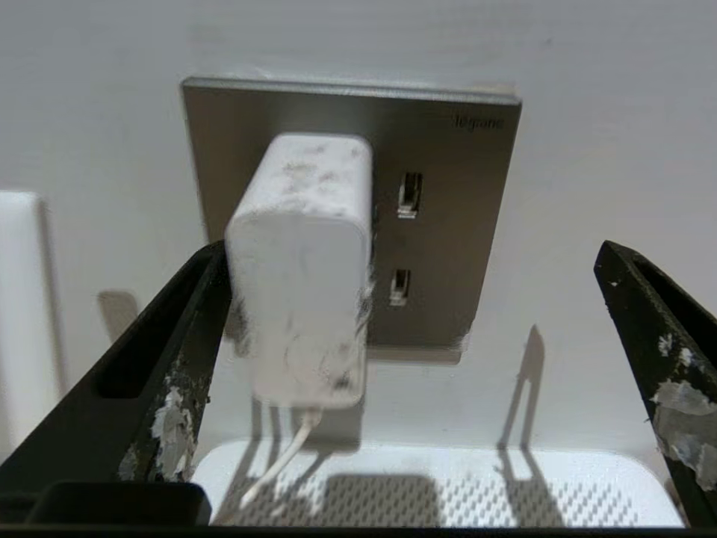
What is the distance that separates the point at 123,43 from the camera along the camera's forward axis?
0.442 feet

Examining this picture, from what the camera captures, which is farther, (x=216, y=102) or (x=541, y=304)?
(x=541, y=304)

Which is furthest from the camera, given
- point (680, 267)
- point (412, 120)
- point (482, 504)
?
point (482, 504)

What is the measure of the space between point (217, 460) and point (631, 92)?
0.703 ft

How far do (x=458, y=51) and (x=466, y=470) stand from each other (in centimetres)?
17.3

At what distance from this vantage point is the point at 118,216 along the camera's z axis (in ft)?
0.53

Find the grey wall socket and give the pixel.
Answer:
[452,223]

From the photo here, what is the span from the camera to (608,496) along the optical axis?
0.20 m

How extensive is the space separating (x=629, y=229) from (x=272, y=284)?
4.76 inches

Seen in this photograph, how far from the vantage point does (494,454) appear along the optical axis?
0.718 ft

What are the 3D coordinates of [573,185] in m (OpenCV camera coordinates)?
(0.068, -0.026, 0.150)

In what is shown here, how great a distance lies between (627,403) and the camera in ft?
0.65

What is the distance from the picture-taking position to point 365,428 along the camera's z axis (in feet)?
0.69

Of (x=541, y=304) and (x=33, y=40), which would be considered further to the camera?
(x=541, y=304)

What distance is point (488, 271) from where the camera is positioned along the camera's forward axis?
0.17m

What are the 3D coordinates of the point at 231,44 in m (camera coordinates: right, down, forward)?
(-0.034, -0.061, 0.133)

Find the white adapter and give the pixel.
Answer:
(302,270)

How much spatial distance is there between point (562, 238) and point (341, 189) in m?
0.09

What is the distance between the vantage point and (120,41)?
135 mm

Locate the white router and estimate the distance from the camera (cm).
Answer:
[466,486], 21.1 cm
